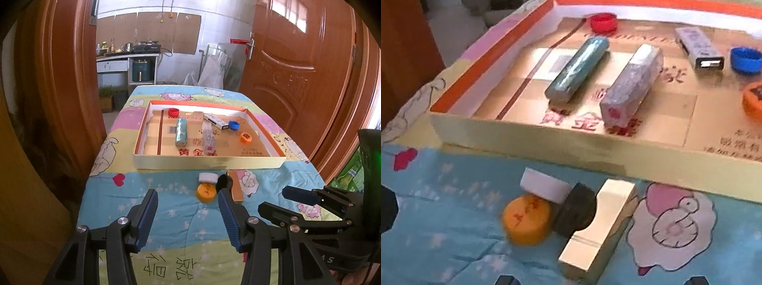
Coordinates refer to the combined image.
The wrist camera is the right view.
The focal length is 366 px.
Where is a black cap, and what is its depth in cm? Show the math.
Pixel: (575, 209)
Edges: (561, 236), (591, 189)
Size in the image = √((591 - 561)² + (236 - 189)²) = 56 px
Actual size ≈ 3.1 cm
Depth = focal length · actual size / size in the image = 366 · 3.1 / 56 = 20.3 cm
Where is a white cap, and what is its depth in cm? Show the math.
Pixel: (545, 184)
Edges: (521, 177), (567, 195)
Size in the image = √((567 - 521)² + (195 - 177)²) = 49 px
Actual size ≈ 2.9 cm
Depth = focal length · actual size / size in the image = 366 · 2.9 / 49 = 21.7 cm
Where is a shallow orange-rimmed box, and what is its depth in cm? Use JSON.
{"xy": [642, 163], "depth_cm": 21.5}
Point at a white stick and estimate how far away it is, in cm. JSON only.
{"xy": [698, 48], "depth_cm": 28.7}
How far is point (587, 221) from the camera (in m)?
0.192
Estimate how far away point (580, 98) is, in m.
0.286
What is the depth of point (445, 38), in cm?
207.1
